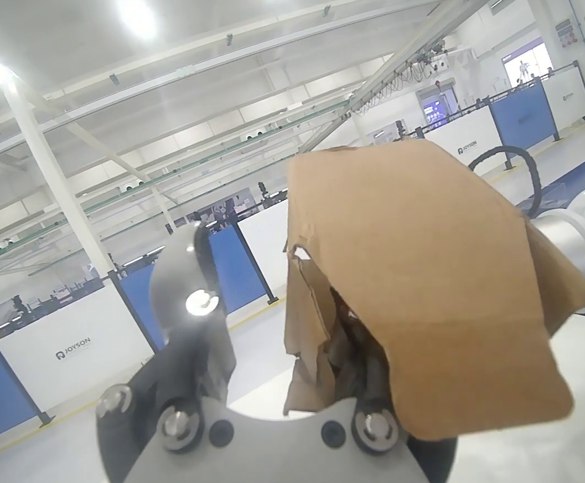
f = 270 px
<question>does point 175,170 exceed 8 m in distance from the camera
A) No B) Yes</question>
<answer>A)</answer>
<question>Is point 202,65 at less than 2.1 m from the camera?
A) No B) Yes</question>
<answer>A)</answer>
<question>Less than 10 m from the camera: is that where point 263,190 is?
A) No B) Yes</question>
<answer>B)</answer>
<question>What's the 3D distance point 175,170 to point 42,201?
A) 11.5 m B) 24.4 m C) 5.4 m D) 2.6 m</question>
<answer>D)</answer>
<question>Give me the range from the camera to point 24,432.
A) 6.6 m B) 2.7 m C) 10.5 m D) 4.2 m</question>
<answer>B)</answer>
